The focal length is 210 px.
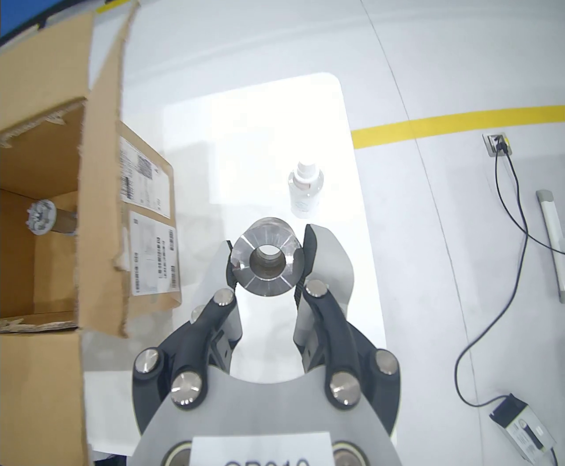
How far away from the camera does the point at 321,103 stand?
356 mm

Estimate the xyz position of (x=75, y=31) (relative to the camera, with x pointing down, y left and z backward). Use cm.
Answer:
(-24.9, 24.1, -22.3)

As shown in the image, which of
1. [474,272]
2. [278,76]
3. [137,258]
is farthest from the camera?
[278,76]

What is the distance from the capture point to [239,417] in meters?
0.06

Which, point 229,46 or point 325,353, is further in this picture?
point 229,46

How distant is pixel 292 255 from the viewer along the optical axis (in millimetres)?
111

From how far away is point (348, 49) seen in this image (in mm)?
1110

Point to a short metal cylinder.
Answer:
(267, 262)

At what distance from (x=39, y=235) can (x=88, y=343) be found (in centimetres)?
22.8

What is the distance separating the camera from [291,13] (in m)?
1.20

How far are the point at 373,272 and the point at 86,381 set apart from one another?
1.587 ft

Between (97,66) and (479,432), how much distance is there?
2.81 meters

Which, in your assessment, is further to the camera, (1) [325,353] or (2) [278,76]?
(2) [278,76]

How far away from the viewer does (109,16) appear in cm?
141.7

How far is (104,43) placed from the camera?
1362 mm

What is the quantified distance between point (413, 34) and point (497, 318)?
4.922ft

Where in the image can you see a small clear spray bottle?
(304, 189)

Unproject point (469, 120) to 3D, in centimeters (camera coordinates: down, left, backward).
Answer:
(-54.3, -92.1, -92.9)

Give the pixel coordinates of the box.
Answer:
[45,75]

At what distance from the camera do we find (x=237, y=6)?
1.26m

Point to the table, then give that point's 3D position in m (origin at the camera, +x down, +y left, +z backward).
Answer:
(265,124), at (-0.188, 0.018, -0.361)
